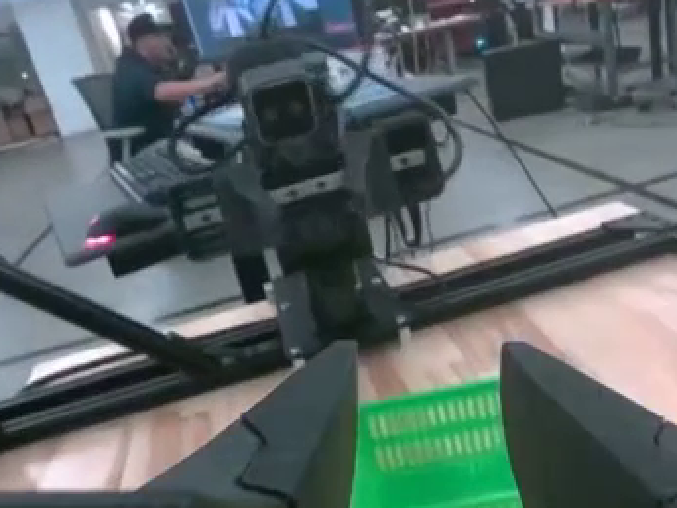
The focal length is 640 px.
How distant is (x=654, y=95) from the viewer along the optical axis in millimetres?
4418

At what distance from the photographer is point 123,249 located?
0.989m

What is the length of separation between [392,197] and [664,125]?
4159mm

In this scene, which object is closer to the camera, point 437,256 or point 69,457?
point 69,457

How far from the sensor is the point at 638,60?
4.635 meters

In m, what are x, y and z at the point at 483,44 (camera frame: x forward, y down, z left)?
(4.550, -1.508, -1.044)

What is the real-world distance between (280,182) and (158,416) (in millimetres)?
294

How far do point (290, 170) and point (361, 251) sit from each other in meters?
0.190

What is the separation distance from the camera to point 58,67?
4506mm

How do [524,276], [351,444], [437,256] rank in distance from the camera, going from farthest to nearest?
[437,256] → [524,276] → [351,444]

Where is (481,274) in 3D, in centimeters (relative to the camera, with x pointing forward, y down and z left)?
(70.6, 2.3, -15.9)

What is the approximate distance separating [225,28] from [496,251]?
82.0 cm

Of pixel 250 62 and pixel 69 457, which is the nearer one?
pixel 250 62

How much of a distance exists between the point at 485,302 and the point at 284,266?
211 millimetres

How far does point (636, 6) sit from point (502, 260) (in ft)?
15.198

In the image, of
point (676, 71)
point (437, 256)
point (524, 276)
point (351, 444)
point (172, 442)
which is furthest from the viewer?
point (676, 71)

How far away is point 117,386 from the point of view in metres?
0.662

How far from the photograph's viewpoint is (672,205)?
2945 mm

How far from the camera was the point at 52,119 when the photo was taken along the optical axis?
4.640 metres

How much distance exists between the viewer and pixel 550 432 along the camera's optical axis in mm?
83

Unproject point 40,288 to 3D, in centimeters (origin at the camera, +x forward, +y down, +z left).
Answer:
(59.3, 3.1, 26.9)

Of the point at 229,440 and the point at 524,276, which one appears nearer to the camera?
the point at 229,440

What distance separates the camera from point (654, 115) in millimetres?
4242
